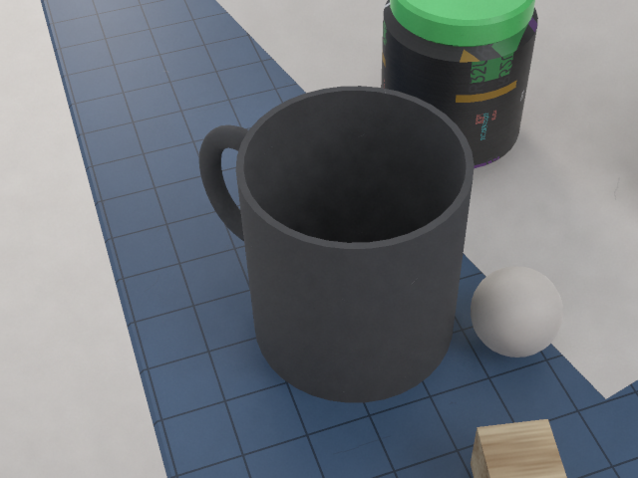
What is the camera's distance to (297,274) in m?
0.363

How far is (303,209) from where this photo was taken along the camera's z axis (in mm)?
447

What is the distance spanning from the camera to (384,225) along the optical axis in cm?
46.0

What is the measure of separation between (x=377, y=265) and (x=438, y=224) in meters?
0.027

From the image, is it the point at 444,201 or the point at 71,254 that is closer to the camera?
the point at 444,201

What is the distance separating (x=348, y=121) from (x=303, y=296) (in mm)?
87

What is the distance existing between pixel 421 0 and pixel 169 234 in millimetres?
168

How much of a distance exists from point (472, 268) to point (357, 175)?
7.6 centimetres

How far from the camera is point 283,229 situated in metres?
0.351

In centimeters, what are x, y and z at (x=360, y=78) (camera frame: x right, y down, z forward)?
(2.4, -9.4, 56.8)

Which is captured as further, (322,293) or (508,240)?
(508,240)

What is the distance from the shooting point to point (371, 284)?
1.177 feet

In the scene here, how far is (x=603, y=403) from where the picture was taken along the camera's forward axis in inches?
16.32

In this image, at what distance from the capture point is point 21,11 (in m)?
1.819

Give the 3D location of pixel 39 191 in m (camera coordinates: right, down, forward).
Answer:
(-0.431, -0.073, 1.491)

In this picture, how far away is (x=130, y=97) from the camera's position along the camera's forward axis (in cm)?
56.1

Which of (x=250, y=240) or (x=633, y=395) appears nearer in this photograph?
(x=250, y=240)

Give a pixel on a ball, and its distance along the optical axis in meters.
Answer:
(516,312), 0.404 meters
